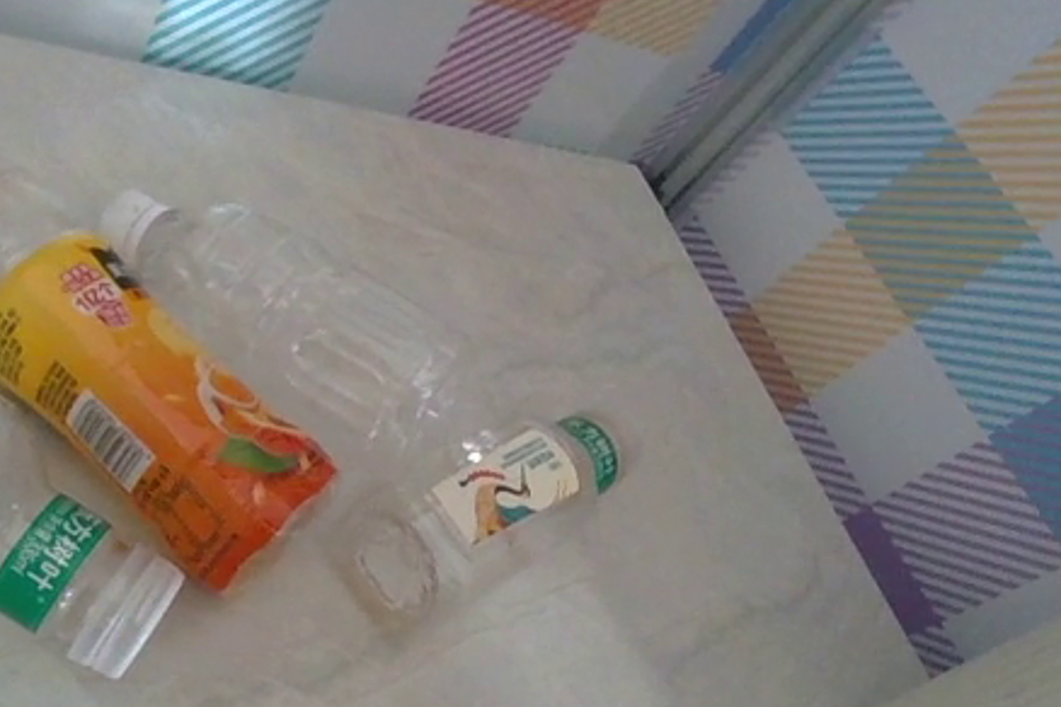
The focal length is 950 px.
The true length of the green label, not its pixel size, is 39 mm.
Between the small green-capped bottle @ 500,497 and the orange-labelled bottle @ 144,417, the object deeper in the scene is the small green-capped bottle.
